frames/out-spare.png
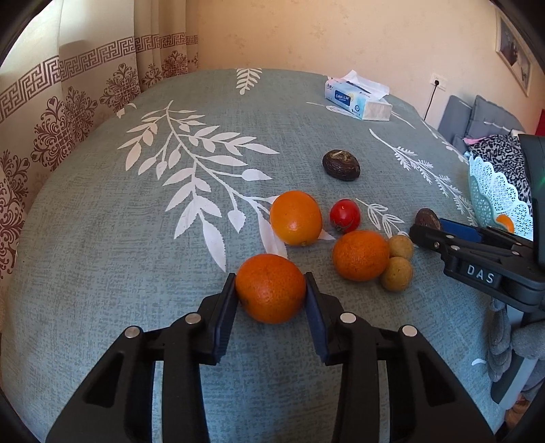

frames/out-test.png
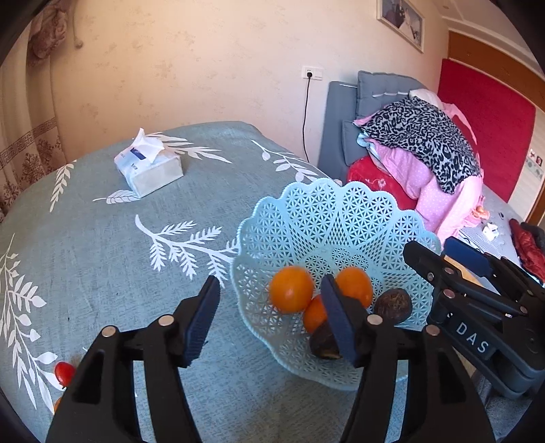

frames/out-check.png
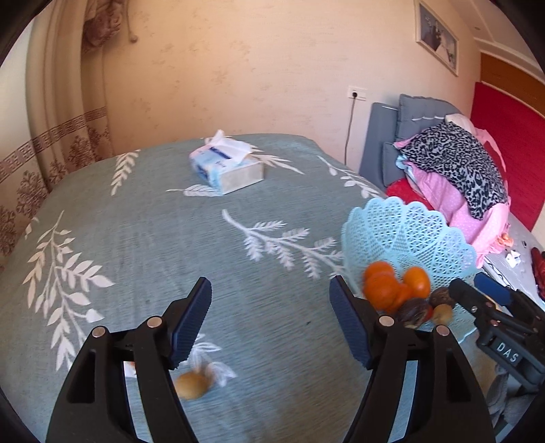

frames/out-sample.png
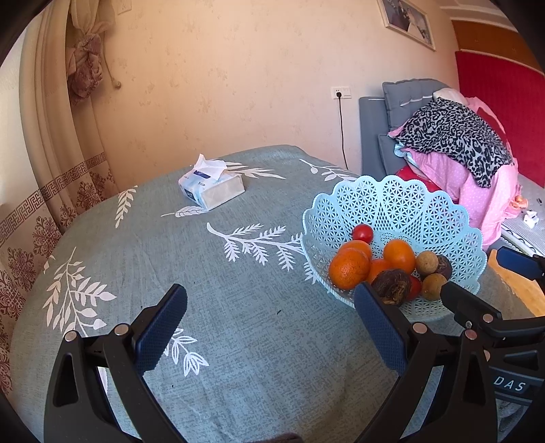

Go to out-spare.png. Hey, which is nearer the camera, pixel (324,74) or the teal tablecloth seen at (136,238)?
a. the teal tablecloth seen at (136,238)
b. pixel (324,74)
a.
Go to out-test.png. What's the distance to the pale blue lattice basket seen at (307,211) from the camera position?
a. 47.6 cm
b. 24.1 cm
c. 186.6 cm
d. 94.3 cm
b.
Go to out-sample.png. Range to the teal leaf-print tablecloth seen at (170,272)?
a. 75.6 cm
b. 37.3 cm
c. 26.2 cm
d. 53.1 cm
c.
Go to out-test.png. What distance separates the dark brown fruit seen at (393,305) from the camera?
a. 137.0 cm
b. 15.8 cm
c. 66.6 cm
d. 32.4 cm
b.
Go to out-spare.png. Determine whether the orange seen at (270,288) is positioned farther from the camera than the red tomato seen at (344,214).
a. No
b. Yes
a.
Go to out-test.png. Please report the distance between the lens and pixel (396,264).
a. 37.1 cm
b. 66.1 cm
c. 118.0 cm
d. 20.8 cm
d.
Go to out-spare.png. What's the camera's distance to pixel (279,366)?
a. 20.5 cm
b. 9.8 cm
b.
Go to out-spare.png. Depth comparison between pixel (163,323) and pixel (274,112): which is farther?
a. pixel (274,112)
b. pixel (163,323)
a.
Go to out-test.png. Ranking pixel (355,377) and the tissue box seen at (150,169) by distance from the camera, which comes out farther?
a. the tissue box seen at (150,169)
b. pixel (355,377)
a.
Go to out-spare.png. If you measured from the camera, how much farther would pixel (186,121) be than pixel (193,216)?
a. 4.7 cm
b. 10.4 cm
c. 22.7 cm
b.
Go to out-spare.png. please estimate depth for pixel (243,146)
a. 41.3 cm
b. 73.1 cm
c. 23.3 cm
c.
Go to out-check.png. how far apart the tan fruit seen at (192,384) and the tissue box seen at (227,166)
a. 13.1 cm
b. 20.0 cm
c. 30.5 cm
c.
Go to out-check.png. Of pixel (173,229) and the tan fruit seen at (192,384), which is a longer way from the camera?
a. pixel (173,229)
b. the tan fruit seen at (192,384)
a.
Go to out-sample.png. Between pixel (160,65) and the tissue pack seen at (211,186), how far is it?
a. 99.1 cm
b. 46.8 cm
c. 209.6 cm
a.
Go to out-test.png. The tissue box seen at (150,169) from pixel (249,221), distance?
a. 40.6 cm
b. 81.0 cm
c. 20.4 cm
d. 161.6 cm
c.
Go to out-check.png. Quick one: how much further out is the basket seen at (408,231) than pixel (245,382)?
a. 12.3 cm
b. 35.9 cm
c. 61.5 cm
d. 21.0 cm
a.
